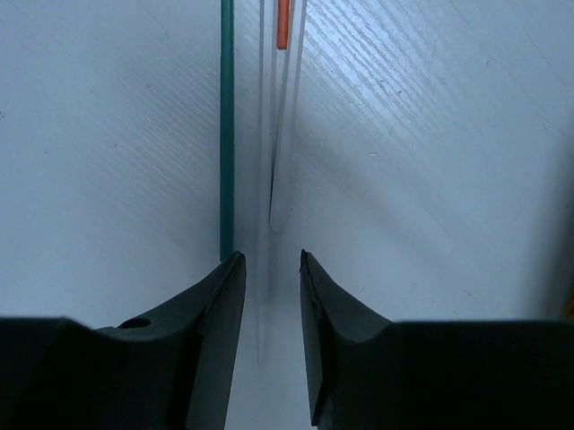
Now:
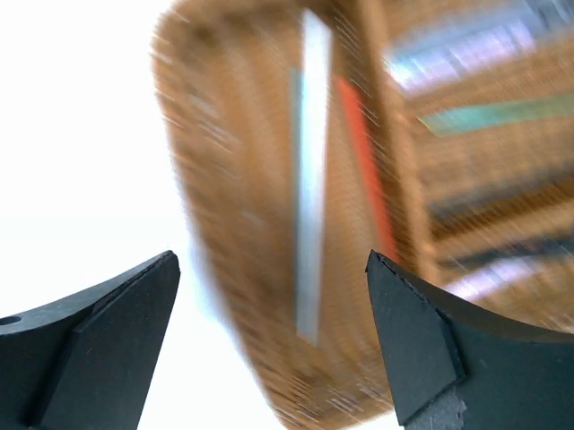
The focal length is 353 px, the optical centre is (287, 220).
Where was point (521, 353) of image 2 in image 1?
on the gripper
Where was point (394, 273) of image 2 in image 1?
on the gripper
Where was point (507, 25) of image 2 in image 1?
out of view
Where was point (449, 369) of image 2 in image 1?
on the gripper
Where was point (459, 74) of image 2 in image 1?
out of view
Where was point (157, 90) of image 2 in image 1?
out of view
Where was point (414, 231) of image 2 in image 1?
out of view
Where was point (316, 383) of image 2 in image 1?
out of view
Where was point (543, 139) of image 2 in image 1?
out of view
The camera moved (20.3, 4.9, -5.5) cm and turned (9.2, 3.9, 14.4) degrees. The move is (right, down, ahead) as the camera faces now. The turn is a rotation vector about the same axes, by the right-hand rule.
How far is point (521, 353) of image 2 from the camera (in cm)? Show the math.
Match in image 1: it moves with the camera, so can't triangulate
Estimated depth ≈ 5.2 cm
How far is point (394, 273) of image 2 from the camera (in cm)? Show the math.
Match in image 1: it moves with the camera, so can't triangulate
Estimated depth ≈ 11.5 cm
